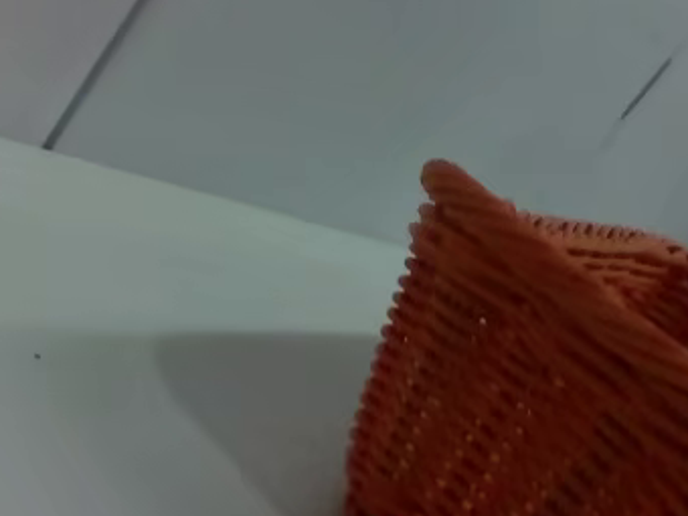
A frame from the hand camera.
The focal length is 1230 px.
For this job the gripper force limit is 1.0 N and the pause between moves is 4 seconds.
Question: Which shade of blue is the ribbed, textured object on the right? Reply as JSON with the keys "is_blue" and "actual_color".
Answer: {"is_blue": false, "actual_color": "reddish orange"}

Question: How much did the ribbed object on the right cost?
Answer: Can't tell from the photo.

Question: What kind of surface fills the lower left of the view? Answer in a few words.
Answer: A plain, pale, smooth surface.

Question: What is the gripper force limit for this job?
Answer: The gripper force limit is 1.0 N.

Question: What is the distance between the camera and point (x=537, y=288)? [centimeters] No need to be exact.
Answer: 28

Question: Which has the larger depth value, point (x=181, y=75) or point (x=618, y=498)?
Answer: point (x=181, y=75)

